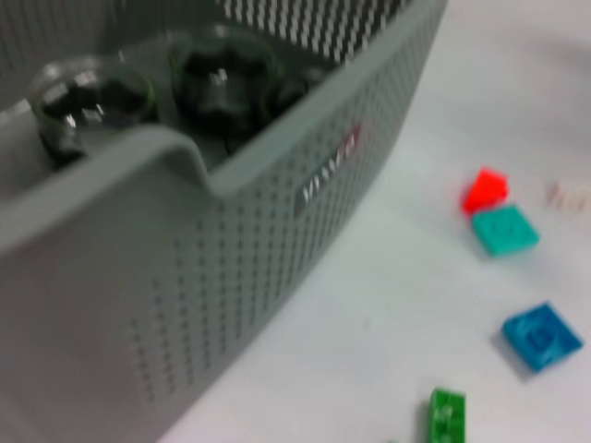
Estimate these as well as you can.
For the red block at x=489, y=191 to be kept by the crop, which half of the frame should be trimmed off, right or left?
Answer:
Left
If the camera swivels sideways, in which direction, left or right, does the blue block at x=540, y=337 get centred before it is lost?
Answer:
Right
